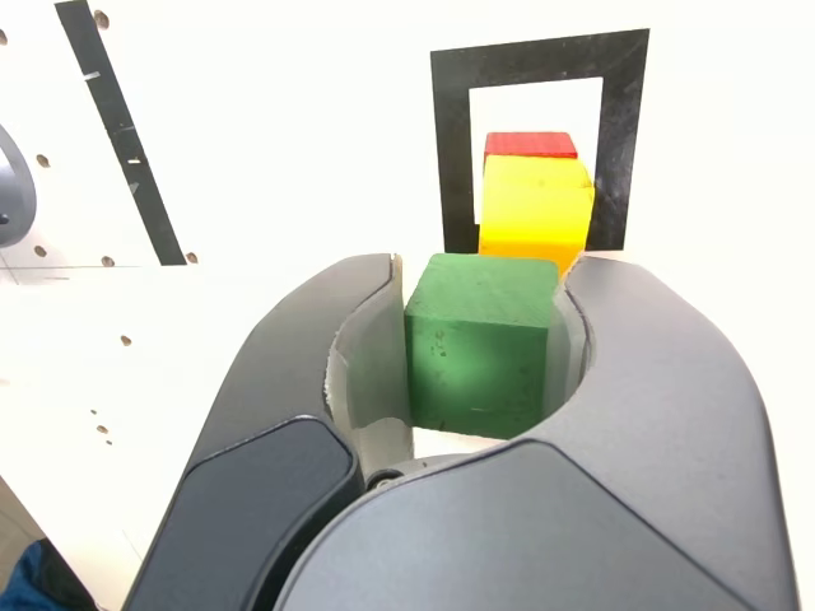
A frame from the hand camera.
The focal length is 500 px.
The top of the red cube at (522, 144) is 4 cm above the table.
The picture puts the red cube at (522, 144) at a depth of 22 cm.
